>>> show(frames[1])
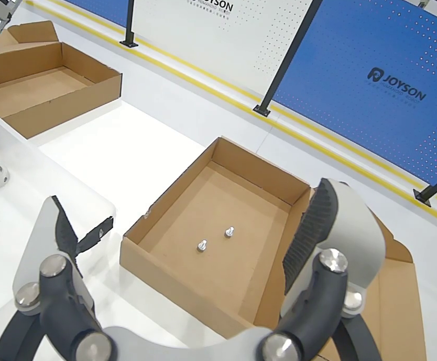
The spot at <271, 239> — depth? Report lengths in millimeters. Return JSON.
{"value_mm": 469}
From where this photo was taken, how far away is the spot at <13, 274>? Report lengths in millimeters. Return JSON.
{"value_mm": 290}
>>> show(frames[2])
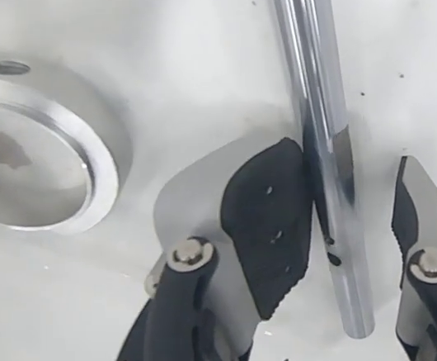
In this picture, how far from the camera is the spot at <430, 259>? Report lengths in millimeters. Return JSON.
{"value_mm": 82}
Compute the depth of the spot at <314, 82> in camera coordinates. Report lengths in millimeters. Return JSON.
{"value_mm": 108}
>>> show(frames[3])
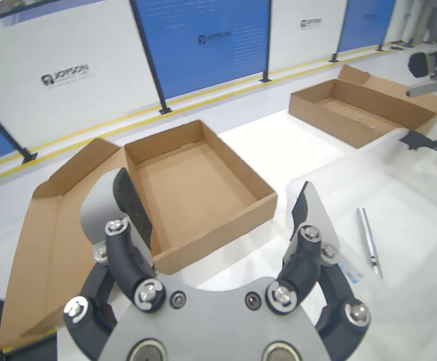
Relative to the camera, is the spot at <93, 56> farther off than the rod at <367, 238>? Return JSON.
{"value": true}
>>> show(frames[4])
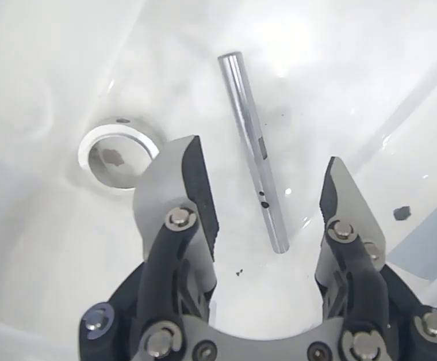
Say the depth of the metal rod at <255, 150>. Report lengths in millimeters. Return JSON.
{"value_mm": 182}
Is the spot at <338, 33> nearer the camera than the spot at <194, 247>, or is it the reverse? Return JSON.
{"value": "spot at <194, 247>"}
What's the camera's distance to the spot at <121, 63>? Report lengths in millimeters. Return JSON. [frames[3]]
{"value_mm": 1453}
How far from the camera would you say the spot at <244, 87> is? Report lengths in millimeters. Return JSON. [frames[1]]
{"value_mm": 2037}
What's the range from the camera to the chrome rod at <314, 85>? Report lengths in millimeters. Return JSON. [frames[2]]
{"value_mm": 108}
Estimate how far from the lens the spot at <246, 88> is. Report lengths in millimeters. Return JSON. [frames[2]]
{"value_mm": 116}
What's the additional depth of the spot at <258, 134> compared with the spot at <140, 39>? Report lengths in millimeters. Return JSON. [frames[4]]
{"value_mm": 26}
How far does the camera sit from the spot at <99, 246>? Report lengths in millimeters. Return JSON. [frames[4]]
{"value_mm": 236}
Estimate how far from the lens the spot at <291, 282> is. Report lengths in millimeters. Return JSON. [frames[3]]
{"value_mm": 69}
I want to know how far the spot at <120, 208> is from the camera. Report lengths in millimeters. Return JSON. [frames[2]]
{"value_mm": 147}
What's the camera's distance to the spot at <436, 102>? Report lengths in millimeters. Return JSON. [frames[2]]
{"value_mm": 107}
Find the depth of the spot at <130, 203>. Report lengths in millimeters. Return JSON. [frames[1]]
{"value_mm": 415}
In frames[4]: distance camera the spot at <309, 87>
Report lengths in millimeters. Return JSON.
{"value_mm": 161}
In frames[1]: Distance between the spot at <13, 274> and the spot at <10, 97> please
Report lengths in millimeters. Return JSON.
{"value_mm": 420}
